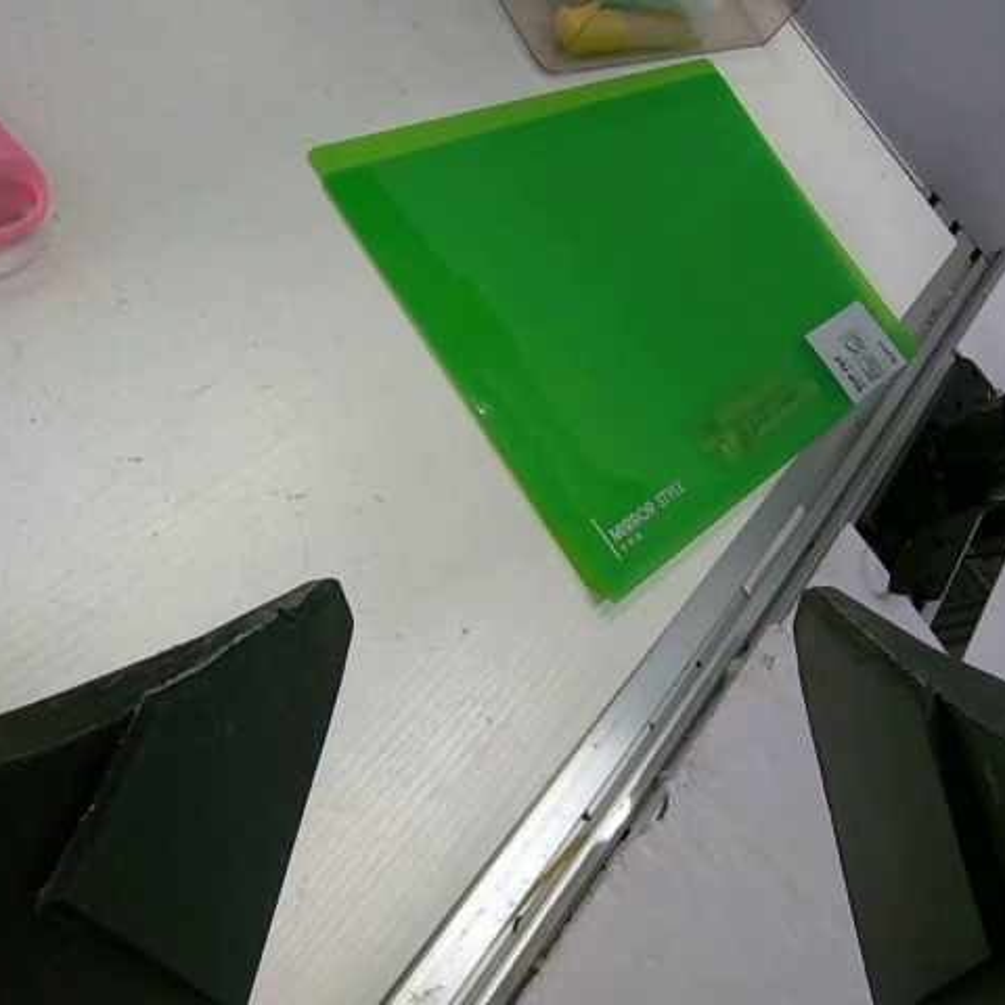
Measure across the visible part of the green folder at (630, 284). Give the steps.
True size ≈ 24.7 cm
Endpoints: (509, 103), (761, 481)
Apparent size = √((761 - 509)² + (481 - 103)²) = 454 px
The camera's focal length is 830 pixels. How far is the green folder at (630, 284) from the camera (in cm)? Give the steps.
Depth = focal length × true size / apparent size = 830 × 24.7 / 454 = 45.2 cm
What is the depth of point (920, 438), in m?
0.533
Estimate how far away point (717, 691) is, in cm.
40.4
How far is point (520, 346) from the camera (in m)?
0.398
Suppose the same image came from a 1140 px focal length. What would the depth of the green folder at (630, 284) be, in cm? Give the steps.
Depth = focal length × true size / apparent size = 1140 × 24.7 / 454 = 62.0 cm
